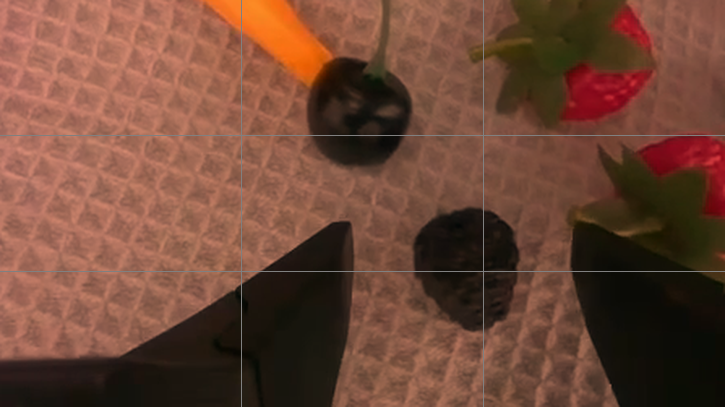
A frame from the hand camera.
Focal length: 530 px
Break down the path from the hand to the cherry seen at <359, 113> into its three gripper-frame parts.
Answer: 2.5 centimeters to the left, 2.4 centimeters up, 1.7 centimeters forward
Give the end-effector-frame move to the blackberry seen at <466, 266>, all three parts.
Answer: 0.2 centimeters to the left, 0.5 centimeters down, 0.0 centimeters back
